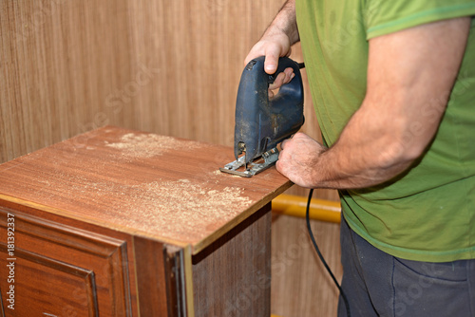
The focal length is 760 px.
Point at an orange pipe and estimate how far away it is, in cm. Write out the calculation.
Location: (301, 205)
Edge pixels: (272, 202), (340, 213)
Size in pixels = √((340 - 272)² + (213 - 202)²) = 69 px
Real size ≈ 14.4 cm
Depth = focal length × real size / size in pixels = 760 × 14.4 / 69 = 158.6 cm
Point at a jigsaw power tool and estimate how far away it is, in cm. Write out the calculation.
Location: (264, 117)
Edge pixels: (245, 177), (283, 57)
Size in pixels = √((283 - 245)² + (177 - 57)²) = 126 px
Real size ≈ 18.7 cm
Depth = focal length × real size / size in pixels = 760 × 18.7 / 126 = 112.8 cm
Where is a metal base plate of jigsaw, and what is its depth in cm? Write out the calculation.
Location: (252, 165)
Edge pixels: (219, 170), (277, 157)
Size in pixels = √((277 - 219)² + (170 - 157)²) = 59 px
Real size ≈ 9.1 cm
Depth = focal length × real size / size in pixels = 760 × 9.1 / 59 = 117.2 cm
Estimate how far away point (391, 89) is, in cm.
88.8
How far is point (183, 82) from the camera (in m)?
1.662
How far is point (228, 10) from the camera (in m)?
1.556
